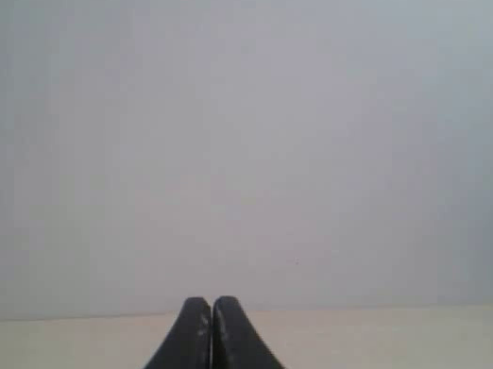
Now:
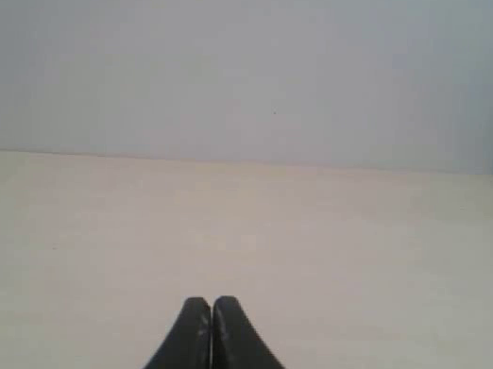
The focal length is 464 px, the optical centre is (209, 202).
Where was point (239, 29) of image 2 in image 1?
[257, 199]
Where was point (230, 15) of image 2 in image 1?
[248, 188]
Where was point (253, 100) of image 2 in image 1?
[277, 255]
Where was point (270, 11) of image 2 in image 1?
[282, 182]
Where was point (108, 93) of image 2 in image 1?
[146, 261]
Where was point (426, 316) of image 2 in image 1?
out of view
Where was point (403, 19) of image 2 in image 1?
[403, 177]
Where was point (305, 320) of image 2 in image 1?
out of view
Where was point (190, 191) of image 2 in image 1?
hidden
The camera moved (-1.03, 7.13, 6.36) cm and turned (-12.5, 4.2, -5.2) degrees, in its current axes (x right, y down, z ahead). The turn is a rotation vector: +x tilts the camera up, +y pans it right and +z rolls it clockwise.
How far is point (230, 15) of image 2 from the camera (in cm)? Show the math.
Match in image 1: (248, 188)
Lens distortion: small
Corrected for the turn = (248, 188) rotated by (12.5, -4.2, 5.2) degrees = (220, 87)
Disparity in y = 87 - 15 = 72 px
Pixels from centre = 87 - 202 = -115 px
Depth = (focal length * move down - pixels from centre * move ahead) / disparity = (464 * 7.13 - (-115) * 6.36) / 72 = (3308.32 - (-731.4)) / 72 = 4039.72 / 72 = 56.1 cm
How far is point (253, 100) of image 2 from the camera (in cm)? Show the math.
Match in image 1: (277, 255)
Lens distortion: small
Corrected for the turn = (277, 255) rotated by (12.5, -4.2, 5.2) degrees = (242, 158)
Disparity in y = 158 - 100 = 58 px
Pixels from centre = 158 - 202 = -44 px
Depth = (focal length * move down - pixels from centre * move ahead) / disparity = (464 * 7.13 - (-44) * 6.36) / 58 = (3308.32 - (-279.84)) / 58 = 3588.16 / 58 = 61.9 cm
